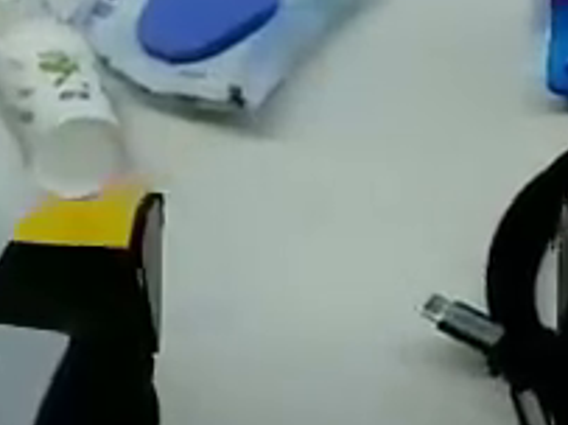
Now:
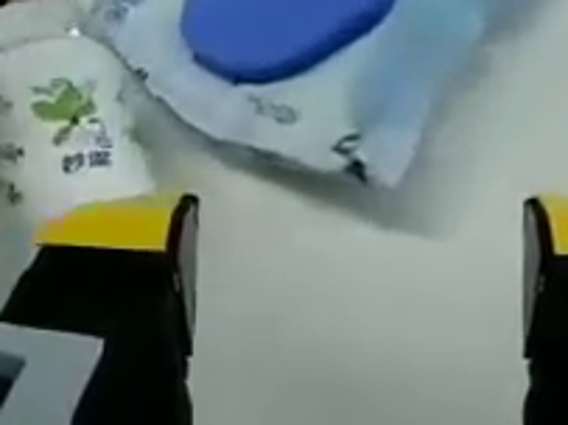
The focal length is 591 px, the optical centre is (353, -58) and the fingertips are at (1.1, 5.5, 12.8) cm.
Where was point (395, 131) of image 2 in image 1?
[263, 78]
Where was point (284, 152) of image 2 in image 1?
[196, 94]
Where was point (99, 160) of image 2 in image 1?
[83, 96]
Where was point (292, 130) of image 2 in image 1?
[203, 83]
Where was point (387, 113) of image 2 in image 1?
[260, 71]
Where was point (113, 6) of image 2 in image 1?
[86, 19]
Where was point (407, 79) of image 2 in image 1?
[275, 55]
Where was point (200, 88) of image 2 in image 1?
[146, 65]
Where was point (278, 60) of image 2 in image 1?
[197, 47]
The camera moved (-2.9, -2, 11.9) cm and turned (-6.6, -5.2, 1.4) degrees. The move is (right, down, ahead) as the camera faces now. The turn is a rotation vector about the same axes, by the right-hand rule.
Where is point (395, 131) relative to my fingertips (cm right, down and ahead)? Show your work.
In image 1: (263, 78)
Lens distortion: small
With the camera's turn undone = (263, 78) rotated by (6.6, 5.2, -1.4) degrees = (321, 8)
Parallax in y = 8 − 131 = -123 px
Pixels from centre = 8 − (-58) = 66 px
Depth = (focal length × move down − pixels from centre × move ahead) / parallax = (591 × (-2) − 66 × 11.9) / (-123) = (-1182 − 785.4) / (-123) = -1967.4 / (-123) = 16.0 cm
Right of the camera ≈ 1.2 cm
Down from the camera ≈ 5.3 cm
From the fingertips = (right, down, depth) − fingertips = (1.2, 5.3, 16.0) − (1.1, 5.5, 12.8) = (0.1, -0.2, 3.2) cm
Between the fingers? no
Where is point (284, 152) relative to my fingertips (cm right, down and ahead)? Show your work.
In image 1: (196, 94)
Lens distortion: small
With the camera's turn undone = (196, 94) rotated by (6.6, 5.2, -1.4) degrees = (258, 24)
Parallax in y = 24 − 152 = -128 px
Pixels from centre = 24 − (-58) = 82 px
Depth = (focal length × move down − pixels from centre × move ahead) / parallax = (591 × (-2) − 82 × 11.9) / (-128) = (-1182 − 975.8) / (-128) = -2157.8 / (-128) = 16.9 cm
Right of the camera ≈ -2.1 cm
Down from the camera ≈ 6.3 cm
From the fingertips = (right, down, depth) − fingertips = (-2.1, 6.3, 16.9) − (1.1, 5.5, 12.8) = (-3.2, 0.8, 4.1) cm
Between the fingers? no
